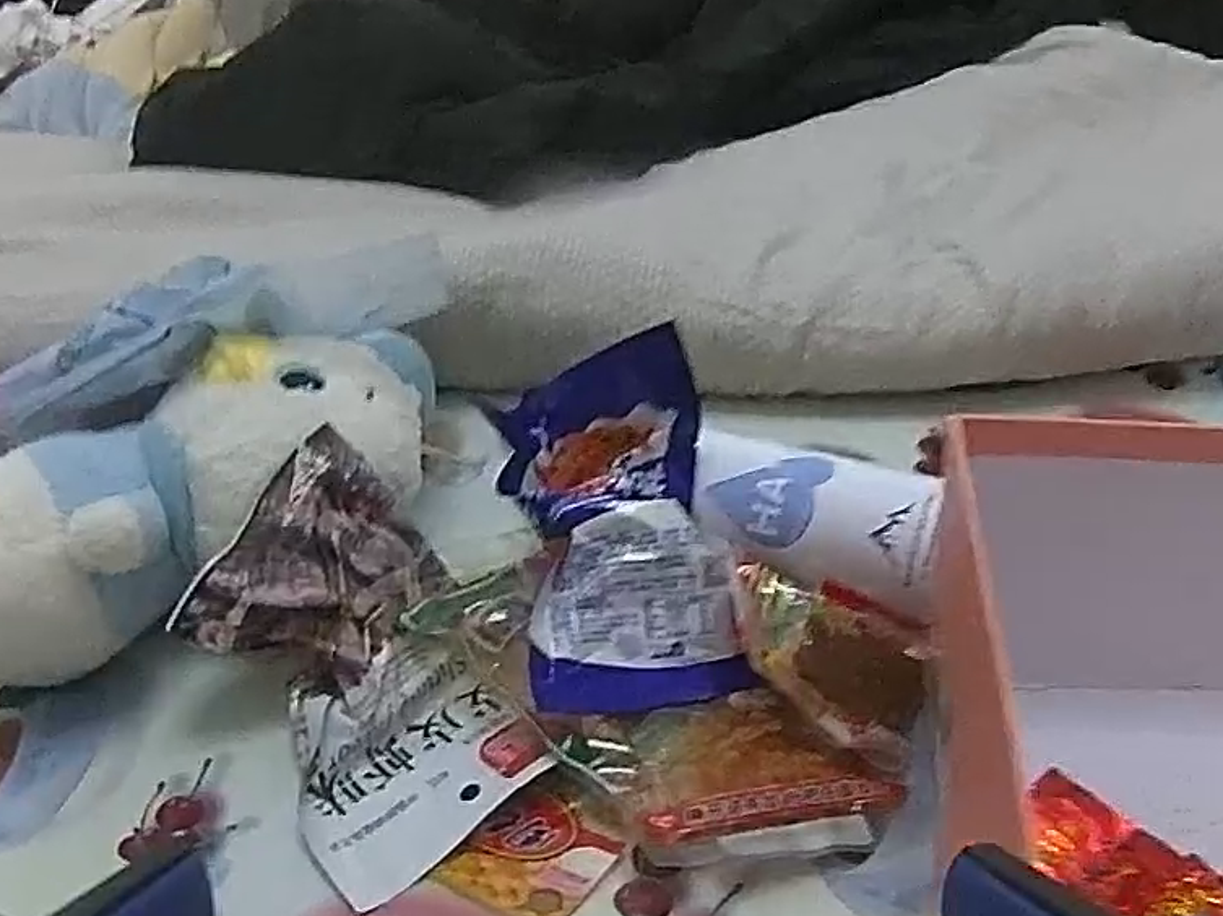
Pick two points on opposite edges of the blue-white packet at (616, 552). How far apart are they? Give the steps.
Real size ≈ 13.9 cm
Opposite edges: (580, 363), (647, 709)
Size in pixels = √((647 - 580)² + (709 - 363)²) = 352 px
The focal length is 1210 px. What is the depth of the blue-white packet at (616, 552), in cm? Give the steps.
Distance from the camera = focal length × real size / size in pixels = 1210 × 13.9 / 352 = 47.8 cm
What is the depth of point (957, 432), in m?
0.379
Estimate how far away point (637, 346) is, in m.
0.463
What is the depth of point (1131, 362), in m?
0.601
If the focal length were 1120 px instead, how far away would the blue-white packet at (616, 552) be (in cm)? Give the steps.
Distance from the camera = focal length × real size / size in pixels = 1120 × 13.9 / 352 = 44.2 cm
